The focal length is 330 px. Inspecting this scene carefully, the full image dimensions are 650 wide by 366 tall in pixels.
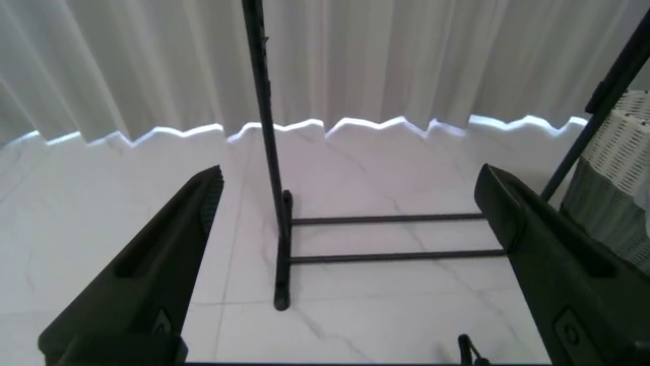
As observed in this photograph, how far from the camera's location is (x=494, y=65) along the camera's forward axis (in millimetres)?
1301

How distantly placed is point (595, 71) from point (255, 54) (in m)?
1.457

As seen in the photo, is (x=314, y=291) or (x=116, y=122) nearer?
(x=314, y=291)

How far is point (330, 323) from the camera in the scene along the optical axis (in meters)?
0.814

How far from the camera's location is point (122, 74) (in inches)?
48.84

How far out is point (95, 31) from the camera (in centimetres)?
112.4

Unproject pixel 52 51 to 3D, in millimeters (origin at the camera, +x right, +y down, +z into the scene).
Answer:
(-977, -474, 1142)

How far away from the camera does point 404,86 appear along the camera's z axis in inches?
53.31

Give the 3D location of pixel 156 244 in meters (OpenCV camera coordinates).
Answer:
(-0.077, 0.027, 0.147)

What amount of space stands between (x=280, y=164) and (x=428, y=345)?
30.76 inches

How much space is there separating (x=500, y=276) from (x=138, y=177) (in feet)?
4.122

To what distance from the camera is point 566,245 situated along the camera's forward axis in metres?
0.143

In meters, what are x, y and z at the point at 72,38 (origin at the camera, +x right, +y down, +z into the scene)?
(-0.898, -0.517, 1.133)

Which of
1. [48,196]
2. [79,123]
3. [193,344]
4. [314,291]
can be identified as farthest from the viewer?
[79,123]

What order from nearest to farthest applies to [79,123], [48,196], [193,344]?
1. [193,344]
2. [48,196]
3. [79,123]

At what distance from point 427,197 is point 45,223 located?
1.280 meters

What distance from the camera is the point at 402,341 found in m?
0.785

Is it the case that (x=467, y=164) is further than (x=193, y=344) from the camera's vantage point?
Yes

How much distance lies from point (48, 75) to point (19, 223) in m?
0.548

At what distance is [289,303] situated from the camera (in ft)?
2.769

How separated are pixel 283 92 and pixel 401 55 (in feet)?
1.590

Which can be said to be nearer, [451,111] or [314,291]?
[314,291]

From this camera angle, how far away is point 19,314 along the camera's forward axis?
0.830 meters
